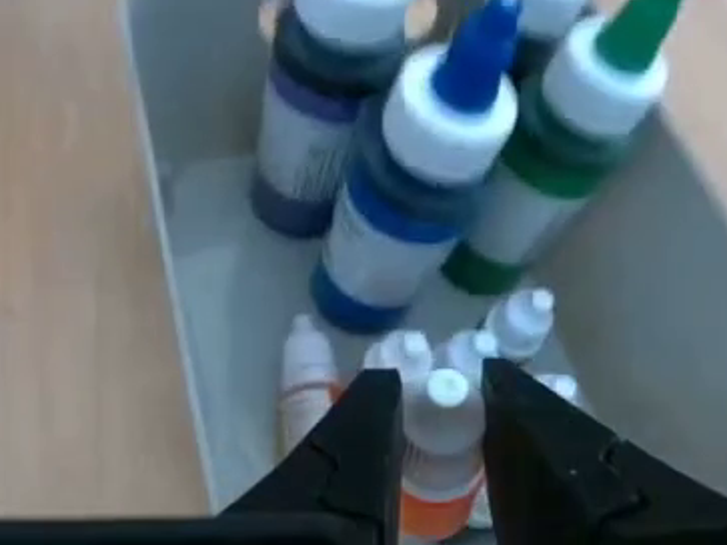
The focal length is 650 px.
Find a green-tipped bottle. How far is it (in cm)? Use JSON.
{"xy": [587, 101], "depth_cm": 15.3}
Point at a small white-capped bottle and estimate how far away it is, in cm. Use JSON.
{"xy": [521, 317], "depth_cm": 17.1}
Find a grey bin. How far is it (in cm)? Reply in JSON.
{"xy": [681, 347], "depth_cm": 17.4}
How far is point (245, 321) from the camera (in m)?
0.205
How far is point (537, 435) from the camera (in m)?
0.077
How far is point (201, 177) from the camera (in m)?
0.228
